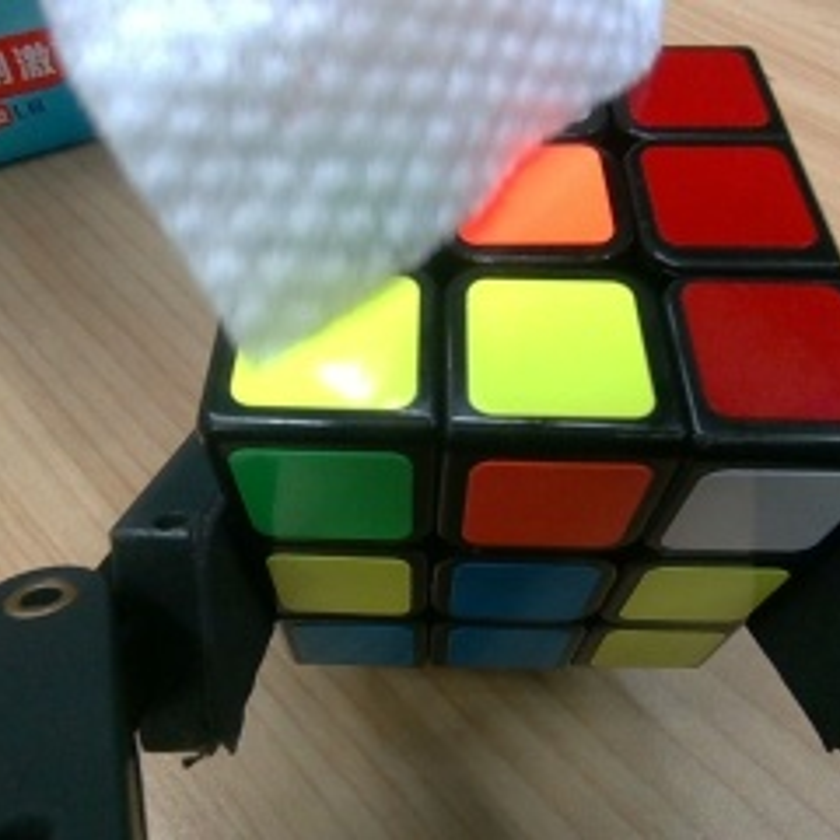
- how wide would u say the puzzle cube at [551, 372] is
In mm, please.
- 61 millimetres.
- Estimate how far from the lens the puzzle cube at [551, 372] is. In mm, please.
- 55 millimetres.
